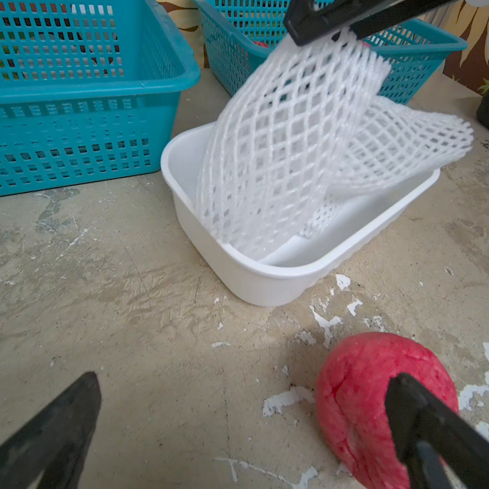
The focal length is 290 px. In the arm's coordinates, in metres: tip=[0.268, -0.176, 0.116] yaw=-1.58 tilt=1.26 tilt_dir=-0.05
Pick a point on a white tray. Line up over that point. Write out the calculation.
White tray: pixel (269, 281)
Spot straight below the gripper: (222, 454)
Error right in the image ≈ 0.021 m
Error up in the image ≈ 0.075 m
Image right, in the arm's axes = (cos(yaw), sin(yaw)) = (cos(-1.58), sin(-1.58)) = (-0.009, -1.000)
Image up, in the arm's axes = (-sin(yaw), cos(yaw)) = (1.000, -0.009)
Move = error right · image right + error up · image up = 0.021 · (-0.009, -1.000) + 0.075 · (1.000, -0.009) = (0.075, -0.022) m
New position = tip + move = (0.268, -0.176) + (0.075, -0.022) = (0.343, -0.198) m
Length of the move = √(0.075² + (-0.022)²) = 0.078 m
Lined up before moving (within 0.02 m)? 0.078 ≥ 0.02, so no
